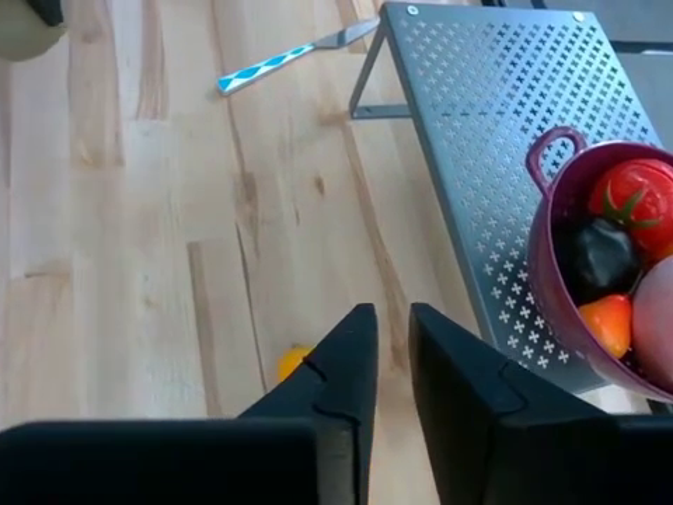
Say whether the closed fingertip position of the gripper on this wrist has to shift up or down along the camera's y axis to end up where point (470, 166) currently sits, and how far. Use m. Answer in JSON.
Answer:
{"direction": "up", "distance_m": 0.079}

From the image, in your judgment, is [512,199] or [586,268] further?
[512,199]

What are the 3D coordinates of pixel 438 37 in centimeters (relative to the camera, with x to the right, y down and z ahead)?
(8.2, -17.3, 36.1)

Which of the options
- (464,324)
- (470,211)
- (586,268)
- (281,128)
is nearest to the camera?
(586,268)

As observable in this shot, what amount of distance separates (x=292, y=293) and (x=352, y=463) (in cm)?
34.7

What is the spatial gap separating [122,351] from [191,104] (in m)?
0.239

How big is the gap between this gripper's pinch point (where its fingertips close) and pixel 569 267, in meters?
0.177

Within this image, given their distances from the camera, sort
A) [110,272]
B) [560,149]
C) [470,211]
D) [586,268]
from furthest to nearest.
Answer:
[110,272] → [560,149] → [470,211] → [586,268]

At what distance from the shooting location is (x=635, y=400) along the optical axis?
428mm

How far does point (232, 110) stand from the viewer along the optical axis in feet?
1.496

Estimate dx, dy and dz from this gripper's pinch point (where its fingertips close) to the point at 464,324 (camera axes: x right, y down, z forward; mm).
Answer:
(104, 49, 314)

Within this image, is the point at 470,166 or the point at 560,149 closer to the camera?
the point at 470,166

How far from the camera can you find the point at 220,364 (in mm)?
368

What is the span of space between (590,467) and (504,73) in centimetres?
38.0

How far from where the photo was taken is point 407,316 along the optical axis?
0.415m

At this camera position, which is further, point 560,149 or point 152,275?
point 152,275

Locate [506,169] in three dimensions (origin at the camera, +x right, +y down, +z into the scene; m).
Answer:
(0.125, -0.061, 0.328)

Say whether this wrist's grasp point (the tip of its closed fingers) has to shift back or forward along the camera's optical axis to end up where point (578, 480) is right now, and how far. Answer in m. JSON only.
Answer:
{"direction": "back", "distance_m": 0.068}

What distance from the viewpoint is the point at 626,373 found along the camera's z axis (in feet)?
0.673

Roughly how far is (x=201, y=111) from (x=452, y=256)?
0.283 meters

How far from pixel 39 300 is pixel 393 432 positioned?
295 millimetres

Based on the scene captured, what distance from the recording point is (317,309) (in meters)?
0.400

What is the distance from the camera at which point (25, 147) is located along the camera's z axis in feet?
1.312

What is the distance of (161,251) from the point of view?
0.391 metres

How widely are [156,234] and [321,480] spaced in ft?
1.284

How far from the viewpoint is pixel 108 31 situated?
1.512 feet

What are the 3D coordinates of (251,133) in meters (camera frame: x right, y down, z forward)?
(-0.083, -0.116, 0.451)
